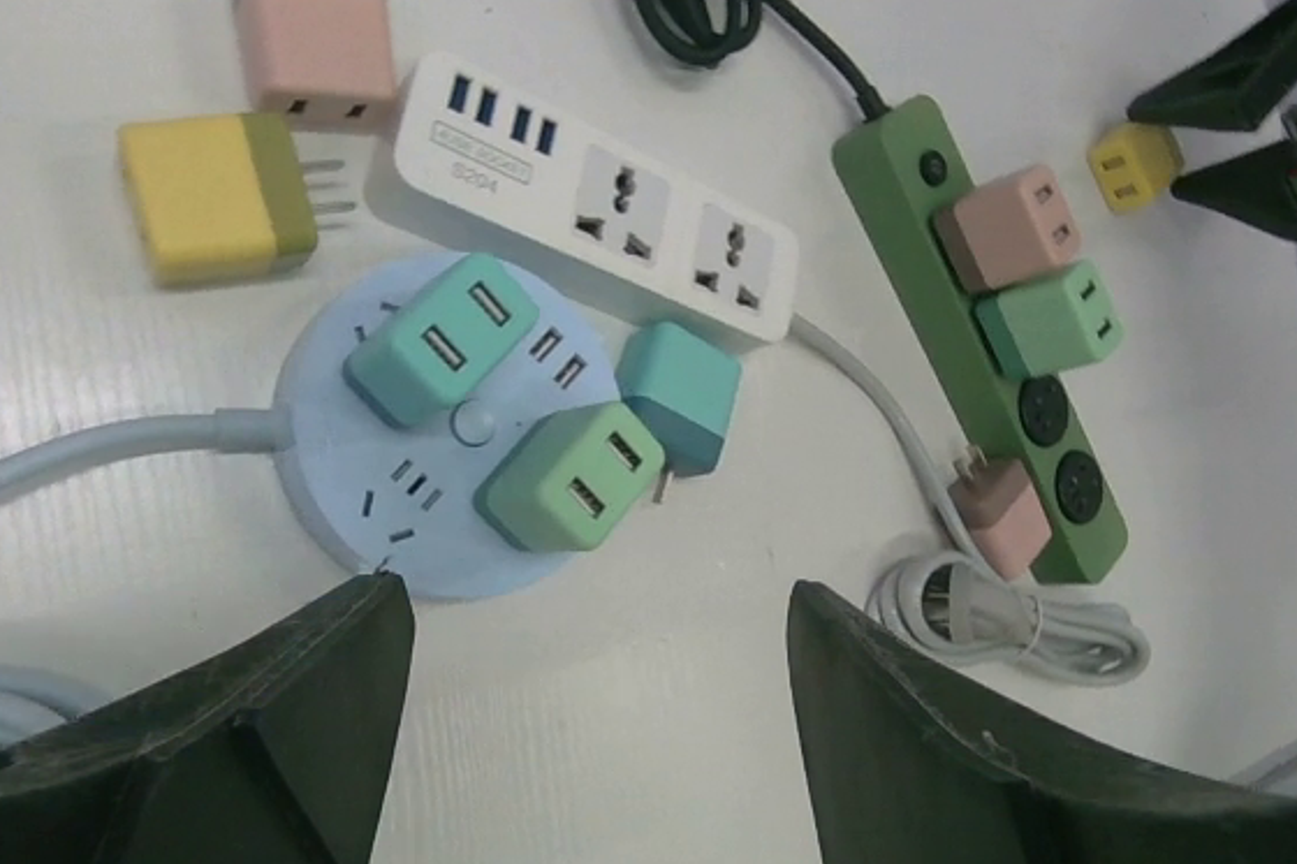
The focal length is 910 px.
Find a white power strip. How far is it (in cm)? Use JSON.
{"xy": [482, 147], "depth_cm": 28.3}
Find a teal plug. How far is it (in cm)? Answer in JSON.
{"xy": [431, 355], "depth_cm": 22.5}
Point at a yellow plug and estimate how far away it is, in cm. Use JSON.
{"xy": [1136, 160], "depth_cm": 49.1}
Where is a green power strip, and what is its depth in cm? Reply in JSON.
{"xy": [899, 165], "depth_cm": 38.6}
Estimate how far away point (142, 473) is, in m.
0.256
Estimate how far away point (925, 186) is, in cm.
39.2
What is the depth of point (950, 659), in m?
0.393
